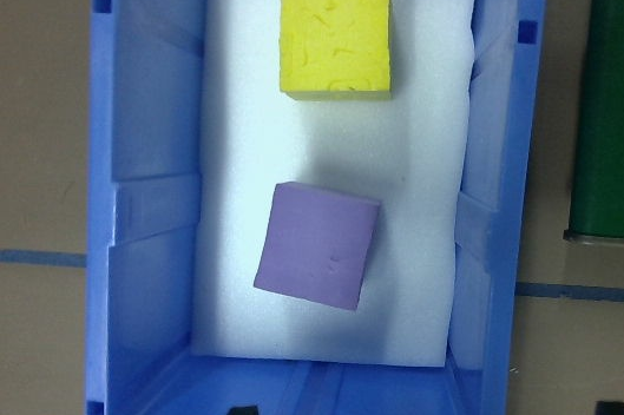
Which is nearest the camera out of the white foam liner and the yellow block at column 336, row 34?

the yellow block

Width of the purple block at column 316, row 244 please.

about 5.5cm

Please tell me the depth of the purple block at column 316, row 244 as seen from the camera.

about 29.8cm

